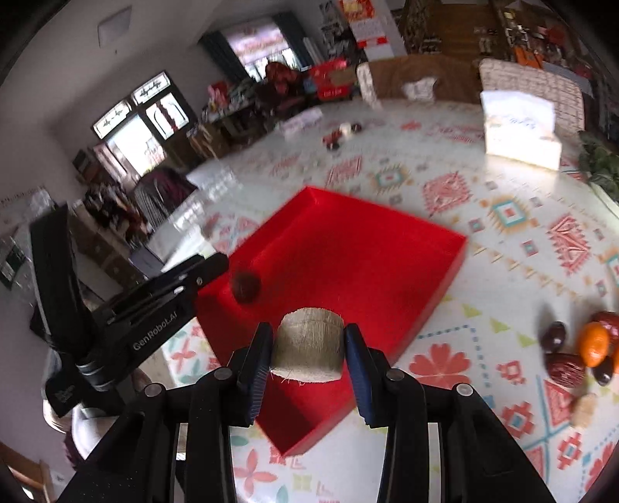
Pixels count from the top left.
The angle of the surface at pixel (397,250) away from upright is 88°.
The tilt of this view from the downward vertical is 48°.
